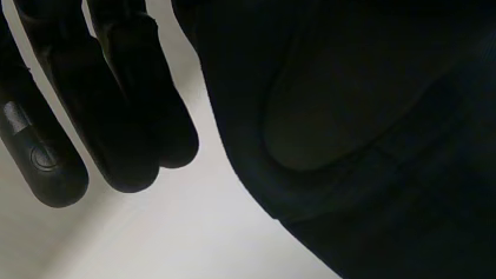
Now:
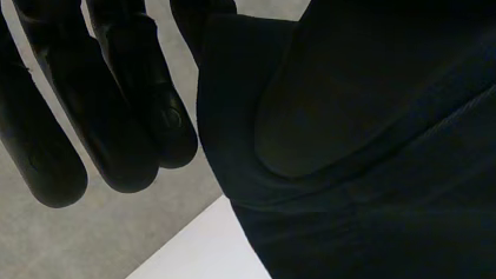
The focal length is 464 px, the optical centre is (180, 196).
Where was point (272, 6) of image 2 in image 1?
out of view
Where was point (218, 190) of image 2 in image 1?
hidden
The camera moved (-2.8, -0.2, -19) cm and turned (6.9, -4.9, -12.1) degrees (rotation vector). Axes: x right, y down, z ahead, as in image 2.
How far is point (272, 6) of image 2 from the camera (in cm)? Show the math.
Match in image 1: out of view, so can't triangulate
Depth by eye ≈ 81.4 cm
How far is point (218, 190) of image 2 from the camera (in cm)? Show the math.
Match in image 1: hidden, so can't triangulate
Depth by eye ≈ 85.8 cm
